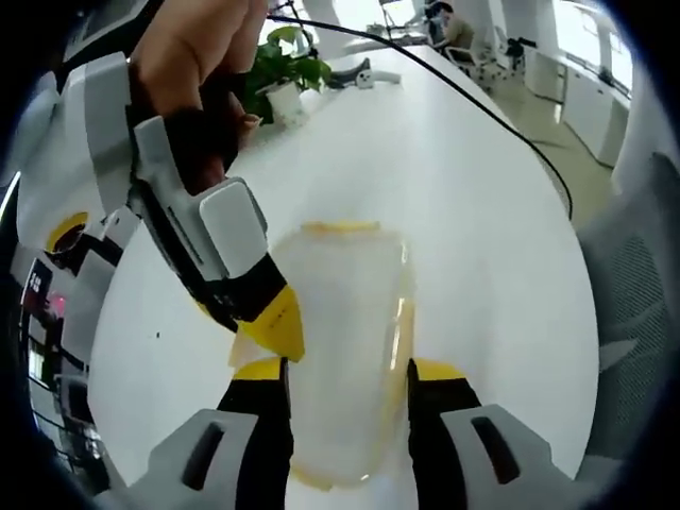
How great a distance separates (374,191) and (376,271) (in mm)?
115

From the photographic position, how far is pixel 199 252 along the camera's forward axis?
6.2 cm

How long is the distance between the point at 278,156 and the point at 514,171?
0.425 metres

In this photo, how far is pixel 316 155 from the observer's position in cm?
37.3

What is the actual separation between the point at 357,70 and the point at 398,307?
725mm

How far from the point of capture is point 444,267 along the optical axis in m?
0.202

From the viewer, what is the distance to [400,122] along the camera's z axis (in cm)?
36.7

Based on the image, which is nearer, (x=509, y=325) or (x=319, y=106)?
(x=509, y=325)

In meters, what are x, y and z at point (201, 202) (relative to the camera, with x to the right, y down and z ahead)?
(-0.042, -0.016, 0.055)

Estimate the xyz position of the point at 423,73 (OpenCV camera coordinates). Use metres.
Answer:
(0.259, -0.604, 0.536)

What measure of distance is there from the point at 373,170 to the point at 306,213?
0.113 metres

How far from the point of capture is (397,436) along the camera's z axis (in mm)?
135

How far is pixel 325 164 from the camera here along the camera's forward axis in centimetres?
34.8

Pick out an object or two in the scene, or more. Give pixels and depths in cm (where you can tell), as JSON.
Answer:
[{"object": "clear plastic container", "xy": [346, 307]}, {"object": "potted plant", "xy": [307, 70], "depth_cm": 42.3}, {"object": "yellow latch", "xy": [338, 226], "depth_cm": 26.4}, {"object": "grey mesh chair", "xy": [638, 287]}]

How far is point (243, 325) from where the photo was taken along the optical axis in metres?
0.080

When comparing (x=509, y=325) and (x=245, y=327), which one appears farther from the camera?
(x=509, y=325)

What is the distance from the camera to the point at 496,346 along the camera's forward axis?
0.148m

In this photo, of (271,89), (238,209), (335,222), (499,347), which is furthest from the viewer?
(271,89)
